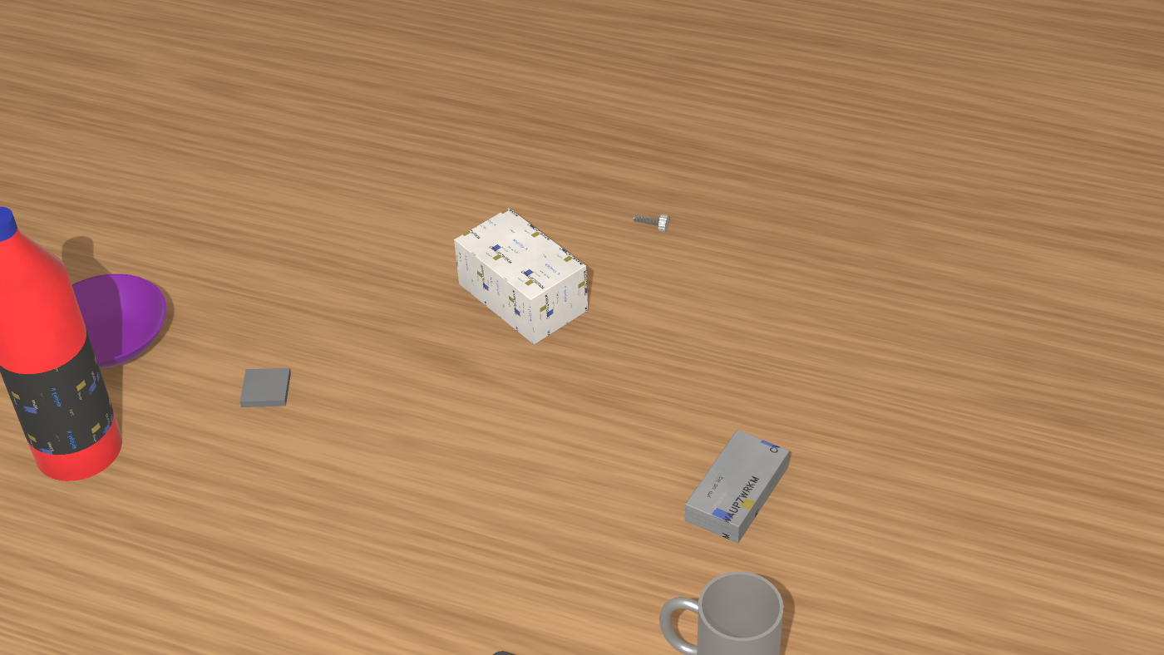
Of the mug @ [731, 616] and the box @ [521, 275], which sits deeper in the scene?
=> box
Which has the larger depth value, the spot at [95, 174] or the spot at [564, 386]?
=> spot at [95, 174]
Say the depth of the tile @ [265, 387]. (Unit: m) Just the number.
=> 1.79
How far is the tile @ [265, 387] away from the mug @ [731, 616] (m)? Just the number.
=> 0.57
